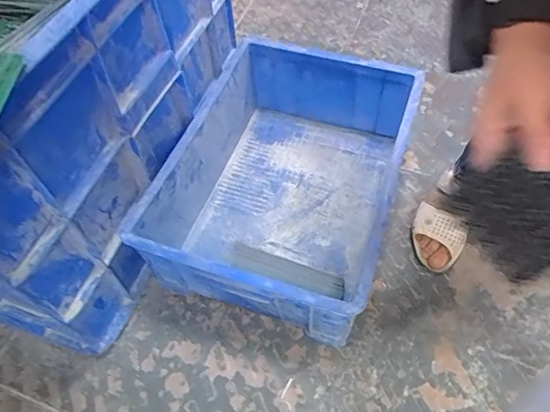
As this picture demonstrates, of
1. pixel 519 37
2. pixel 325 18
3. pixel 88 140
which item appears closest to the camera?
pixel 519 37

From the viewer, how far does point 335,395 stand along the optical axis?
0.655 meters

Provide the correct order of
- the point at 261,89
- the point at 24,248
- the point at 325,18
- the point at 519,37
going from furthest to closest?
the point at 325,18 > the point at 261,89 > the point at 24,248 > the point at 519,37

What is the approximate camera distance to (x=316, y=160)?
0.896 meters

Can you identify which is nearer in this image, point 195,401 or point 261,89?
point 195,401

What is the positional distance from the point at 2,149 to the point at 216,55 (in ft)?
1.587

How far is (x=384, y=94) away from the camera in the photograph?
0.832 m

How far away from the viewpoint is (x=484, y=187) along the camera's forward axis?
1.065ft

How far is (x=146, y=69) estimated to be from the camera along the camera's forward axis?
23.85 inches

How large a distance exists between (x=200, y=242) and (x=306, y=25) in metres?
0.681

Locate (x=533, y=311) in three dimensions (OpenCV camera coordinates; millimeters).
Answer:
(421, 172, 706)

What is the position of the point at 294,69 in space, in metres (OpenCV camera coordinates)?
(0.039, -0.277, 0.889)

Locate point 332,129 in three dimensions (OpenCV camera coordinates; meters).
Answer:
(0.124, -0.167, 0.947)

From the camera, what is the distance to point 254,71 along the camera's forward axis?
91.8cm

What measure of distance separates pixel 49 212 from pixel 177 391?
336mm

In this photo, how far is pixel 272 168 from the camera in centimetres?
89.2

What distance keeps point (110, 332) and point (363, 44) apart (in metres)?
0.869

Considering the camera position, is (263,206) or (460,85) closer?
(263,206)

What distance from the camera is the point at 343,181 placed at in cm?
86.1

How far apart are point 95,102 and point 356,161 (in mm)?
523

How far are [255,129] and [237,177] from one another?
5.29 inches

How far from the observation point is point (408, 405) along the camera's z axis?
2.102 feet

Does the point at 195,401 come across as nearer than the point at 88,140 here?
No
